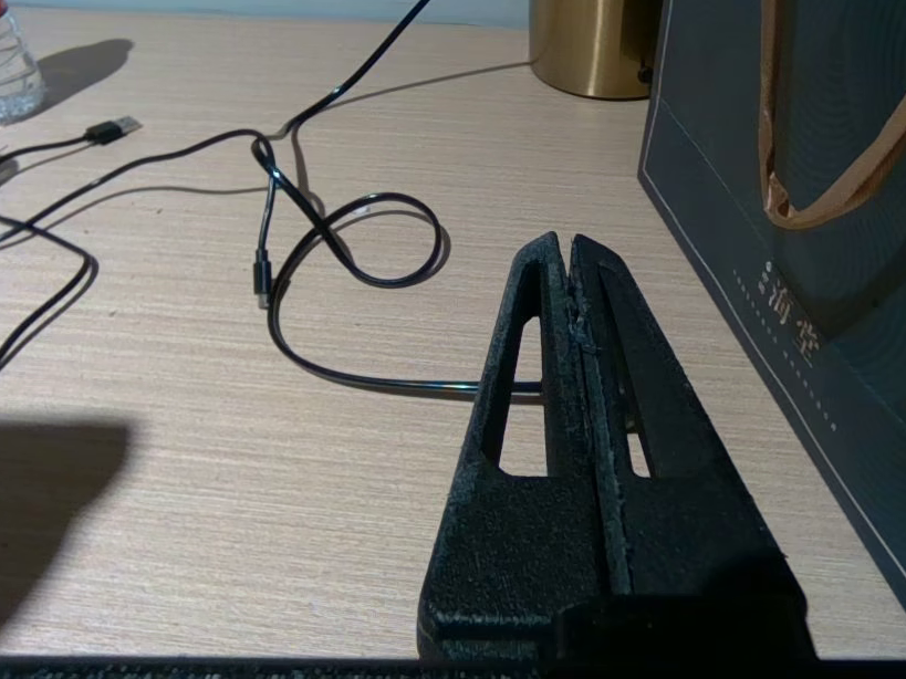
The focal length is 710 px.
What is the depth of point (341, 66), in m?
0.51
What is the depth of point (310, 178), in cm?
40.7
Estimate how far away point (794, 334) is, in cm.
26.4
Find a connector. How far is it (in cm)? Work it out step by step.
Pixel: (112, 129)
Endpoints: (86, 140), (136, 120)
Size in the image = √((136 - 86)² + (140 - 120)²) = 54 px
Actual size ≈ 3.2 cm
Distance from the camera = focal length · actual size / size in the image = 710 · 3.2 / 54 = 42.1 cm
